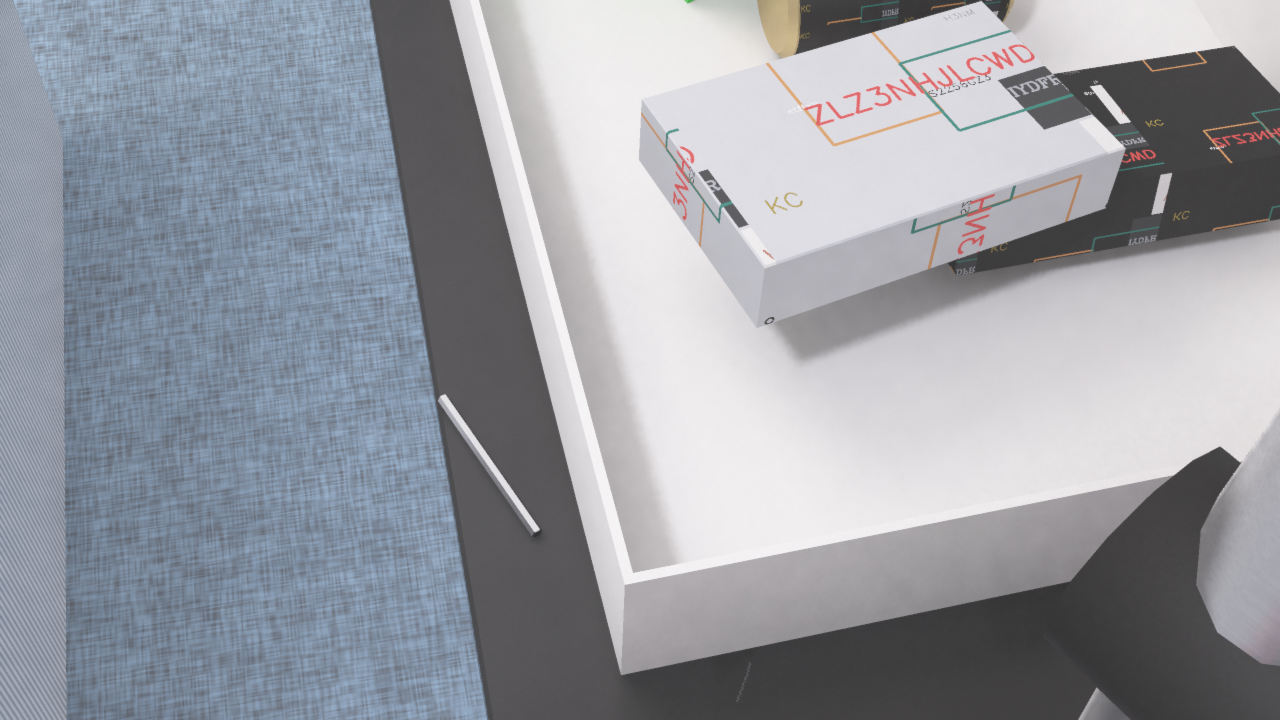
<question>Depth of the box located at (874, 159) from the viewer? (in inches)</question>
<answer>~27.8 inches</answer>
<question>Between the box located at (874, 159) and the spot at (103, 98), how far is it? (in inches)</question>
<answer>~57.8 inches</answer>
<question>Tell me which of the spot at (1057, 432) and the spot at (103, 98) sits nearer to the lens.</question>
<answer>The spot at (1057, 432)</answer>
